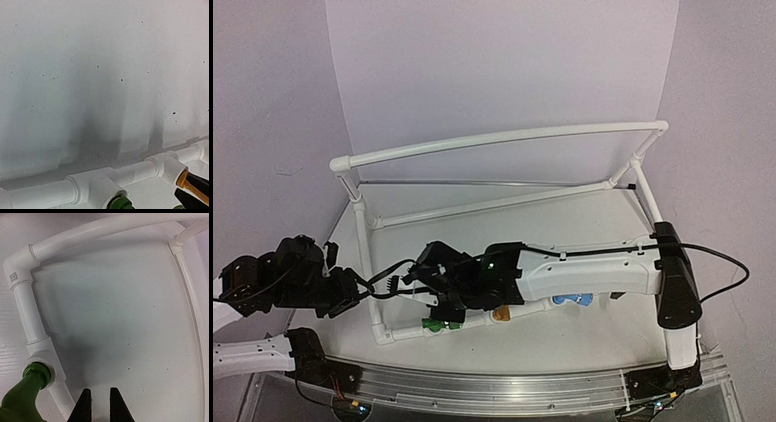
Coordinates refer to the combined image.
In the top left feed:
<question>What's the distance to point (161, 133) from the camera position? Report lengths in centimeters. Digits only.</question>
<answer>40.8</answer>
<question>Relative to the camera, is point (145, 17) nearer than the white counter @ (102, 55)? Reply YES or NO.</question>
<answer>NO</answer>
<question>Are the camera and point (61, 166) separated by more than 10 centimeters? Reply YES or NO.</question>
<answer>YES</answer>
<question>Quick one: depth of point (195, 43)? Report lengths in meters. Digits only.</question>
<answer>0.533</answer>
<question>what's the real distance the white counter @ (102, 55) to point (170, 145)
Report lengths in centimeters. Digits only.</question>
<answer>21.0</answer>
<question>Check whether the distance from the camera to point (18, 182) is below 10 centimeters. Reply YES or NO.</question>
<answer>NO</answer>
